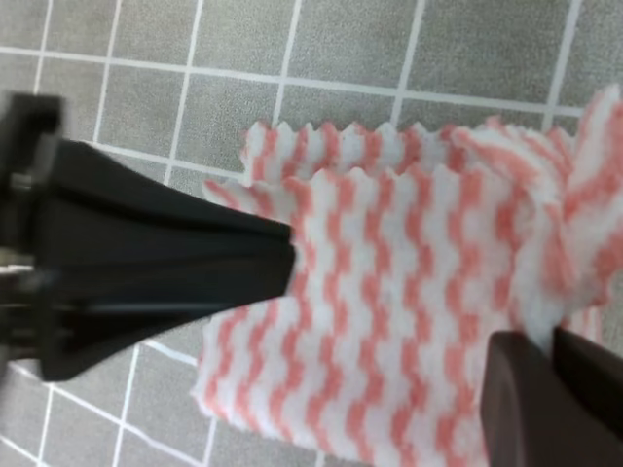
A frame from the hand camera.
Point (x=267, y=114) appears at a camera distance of 0.227 metres.
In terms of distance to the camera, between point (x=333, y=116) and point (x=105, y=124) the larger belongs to point (x=105, y=124).
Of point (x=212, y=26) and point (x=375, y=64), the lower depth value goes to point (x=375, y=64).
